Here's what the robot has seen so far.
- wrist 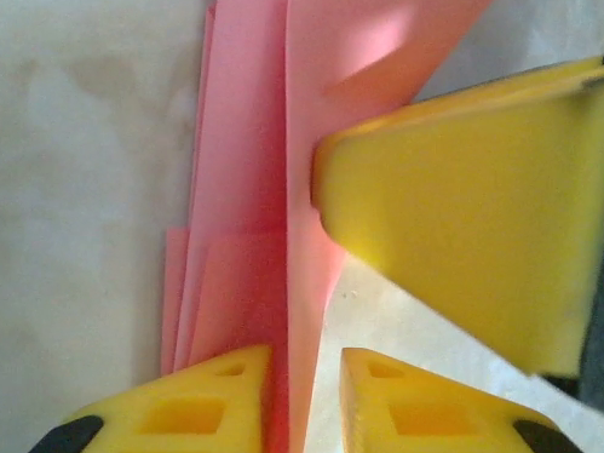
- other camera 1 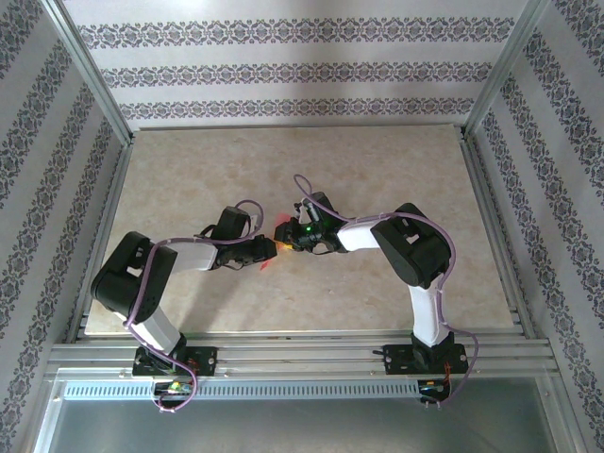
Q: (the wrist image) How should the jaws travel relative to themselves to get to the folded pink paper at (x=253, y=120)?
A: Left 10 mm; up 46 mm; forward 17 mm
